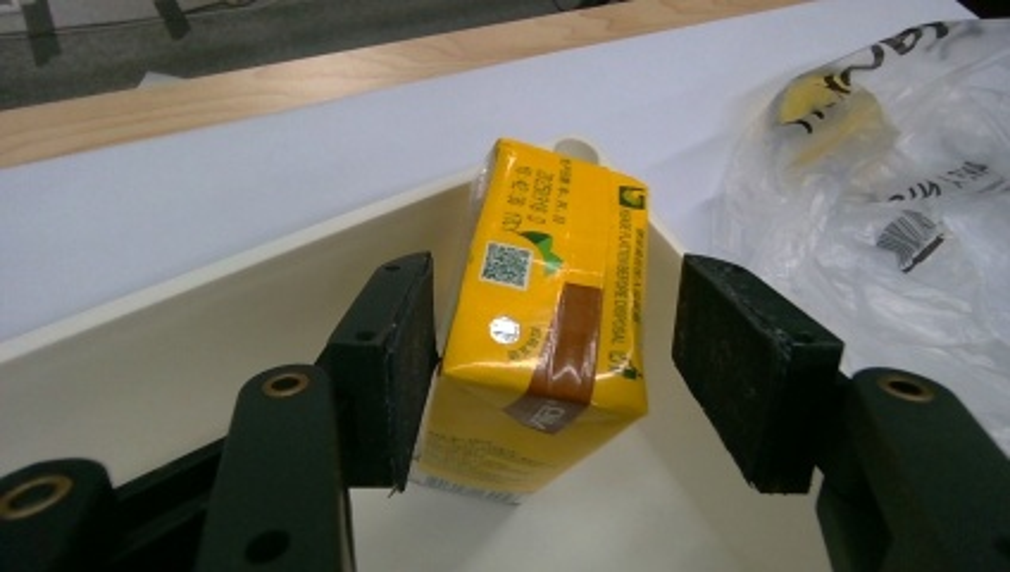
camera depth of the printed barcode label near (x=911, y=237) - 0.273 m
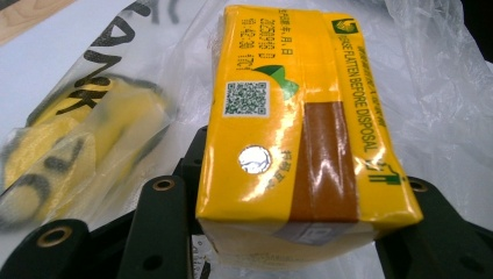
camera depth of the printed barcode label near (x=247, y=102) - 0.073 m
